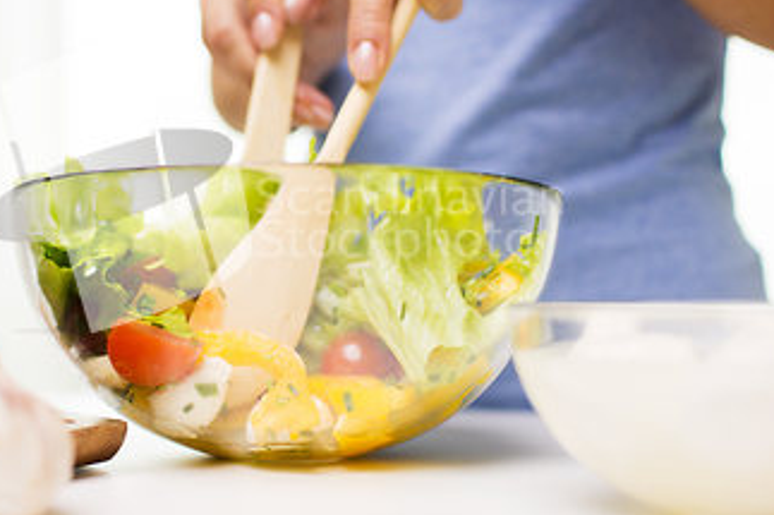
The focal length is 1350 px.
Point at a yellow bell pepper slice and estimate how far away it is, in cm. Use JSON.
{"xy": [283, 389], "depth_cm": 51.8}
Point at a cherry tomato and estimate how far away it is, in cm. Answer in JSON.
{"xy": [149, 353], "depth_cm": 52.0}
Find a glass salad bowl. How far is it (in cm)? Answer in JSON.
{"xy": [355, 314], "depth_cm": 52.4}
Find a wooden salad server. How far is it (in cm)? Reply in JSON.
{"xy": [291, 231], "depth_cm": 51.5}
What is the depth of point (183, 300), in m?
0.514
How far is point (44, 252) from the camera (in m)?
0.542
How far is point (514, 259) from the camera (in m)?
0.548
